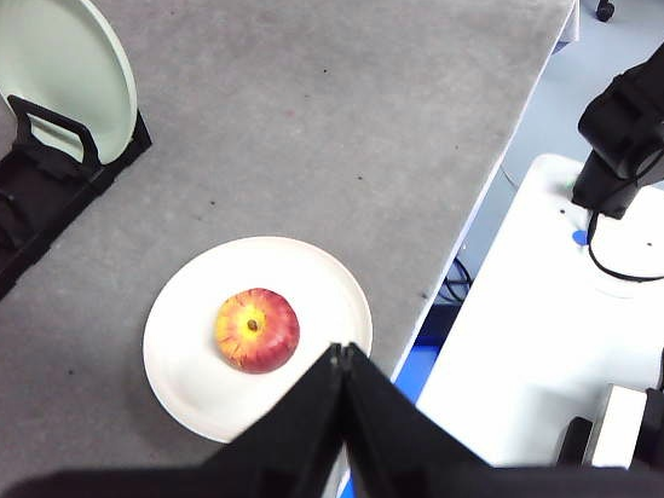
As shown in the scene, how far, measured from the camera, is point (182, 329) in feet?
1.649

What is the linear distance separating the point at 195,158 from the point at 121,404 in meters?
0.279

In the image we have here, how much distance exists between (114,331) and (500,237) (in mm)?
390

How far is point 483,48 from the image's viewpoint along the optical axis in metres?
0.732

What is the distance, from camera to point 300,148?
0.636 metres

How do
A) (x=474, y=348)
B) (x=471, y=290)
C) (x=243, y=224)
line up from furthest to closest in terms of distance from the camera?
1. (x=243, y=224)
2. (x=471, y=290)
3. (x=474, y=348)

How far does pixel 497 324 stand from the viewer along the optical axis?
0.516 metres

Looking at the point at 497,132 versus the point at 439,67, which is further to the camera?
the point at 439,67

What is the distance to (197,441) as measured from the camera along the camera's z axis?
18.17 inches

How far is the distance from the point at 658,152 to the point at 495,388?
0.249m

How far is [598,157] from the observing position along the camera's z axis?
53.3cm

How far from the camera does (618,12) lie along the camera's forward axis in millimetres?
1994

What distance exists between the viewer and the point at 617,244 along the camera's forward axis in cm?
56.4

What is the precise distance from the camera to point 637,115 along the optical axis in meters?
0.454

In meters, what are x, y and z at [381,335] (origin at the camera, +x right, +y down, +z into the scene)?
(0.047, 0.081, 0.513)

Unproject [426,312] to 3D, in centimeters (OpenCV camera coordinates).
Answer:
(9.2, 6.2, 53.0)

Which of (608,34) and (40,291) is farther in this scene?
(608,34)

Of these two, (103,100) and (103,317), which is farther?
(103,100)

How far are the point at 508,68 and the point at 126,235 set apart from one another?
51.2 centimetres

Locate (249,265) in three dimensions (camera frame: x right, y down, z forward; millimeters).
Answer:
(-80, 16, 538)

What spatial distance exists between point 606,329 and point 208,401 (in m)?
0.369

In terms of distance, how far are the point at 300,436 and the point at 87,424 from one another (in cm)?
44.7

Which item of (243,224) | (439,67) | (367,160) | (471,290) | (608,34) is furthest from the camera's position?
(608,34)
